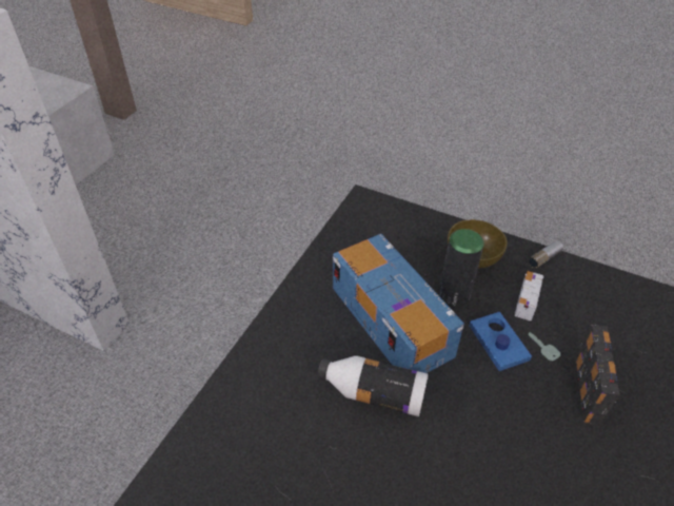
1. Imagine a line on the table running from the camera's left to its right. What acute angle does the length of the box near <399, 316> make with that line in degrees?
59°
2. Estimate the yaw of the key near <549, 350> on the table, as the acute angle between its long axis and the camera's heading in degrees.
33°
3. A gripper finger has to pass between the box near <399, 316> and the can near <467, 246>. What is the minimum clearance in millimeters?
52 millimeters
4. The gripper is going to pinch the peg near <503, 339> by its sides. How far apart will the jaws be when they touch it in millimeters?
21 millimeters
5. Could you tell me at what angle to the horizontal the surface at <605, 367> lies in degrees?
1°
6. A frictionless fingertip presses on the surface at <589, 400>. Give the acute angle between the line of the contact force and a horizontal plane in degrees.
0°
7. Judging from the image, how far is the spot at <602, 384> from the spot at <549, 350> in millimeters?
139 millimeters
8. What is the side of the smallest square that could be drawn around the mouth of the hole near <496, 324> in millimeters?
27 millimeters
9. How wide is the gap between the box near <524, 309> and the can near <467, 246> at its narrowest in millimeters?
77 millimeters
